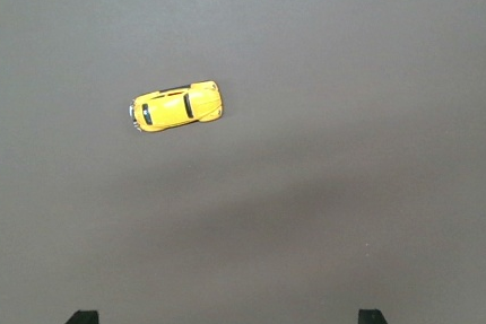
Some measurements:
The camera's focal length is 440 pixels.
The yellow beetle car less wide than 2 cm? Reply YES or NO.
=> NO
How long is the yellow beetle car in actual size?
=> 10.9 cm
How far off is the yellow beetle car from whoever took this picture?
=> 51.1 cm
